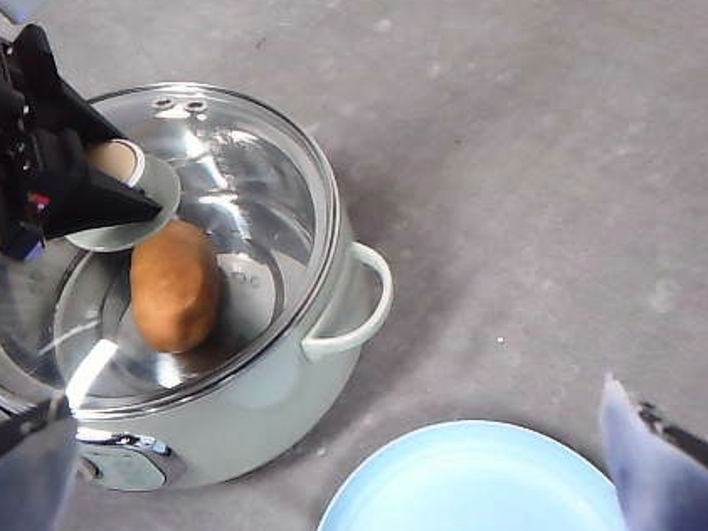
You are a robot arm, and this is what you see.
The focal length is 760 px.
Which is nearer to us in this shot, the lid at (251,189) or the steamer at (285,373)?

steamer

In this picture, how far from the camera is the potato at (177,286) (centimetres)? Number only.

46.6

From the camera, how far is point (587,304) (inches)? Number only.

21.3

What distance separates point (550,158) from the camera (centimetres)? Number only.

61.3

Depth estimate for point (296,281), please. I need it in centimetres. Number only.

51.9

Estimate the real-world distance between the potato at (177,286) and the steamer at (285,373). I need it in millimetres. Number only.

96

